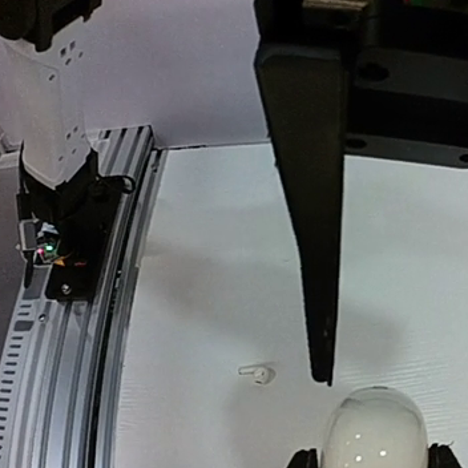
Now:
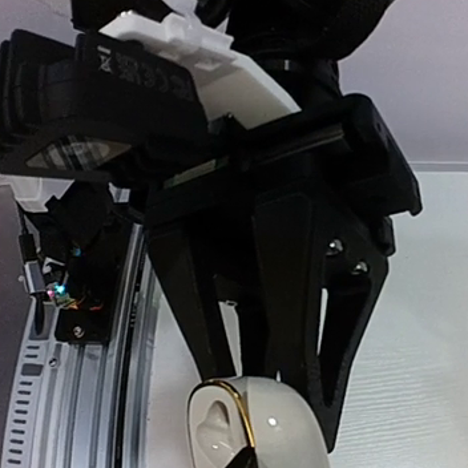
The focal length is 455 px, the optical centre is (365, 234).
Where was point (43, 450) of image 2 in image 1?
[27, 399]
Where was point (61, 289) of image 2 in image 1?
[51, 248]
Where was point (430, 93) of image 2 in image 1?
hidden
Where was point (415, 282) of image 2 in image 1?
[382, 239]
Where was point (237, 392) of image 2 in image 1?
moved
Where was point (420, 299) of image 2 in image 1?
[386, 254]
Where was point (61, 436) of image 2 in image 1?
[44, 386]
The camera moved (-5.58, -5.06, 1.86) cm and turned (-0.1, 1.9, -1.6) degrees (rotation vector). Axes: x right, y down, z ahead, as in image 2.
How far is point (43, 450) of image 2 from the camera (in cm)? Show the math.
Match in image 1: (27, 399)
Lens distortion: too large to triangulate
Estimated depth ≈ 34.2 cm
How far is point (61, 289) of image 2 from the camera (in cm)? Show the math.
Match in image 1: (51, 248)
Lens distortion: too large to triangulate
Estimated depth ≈ 39.4 cm
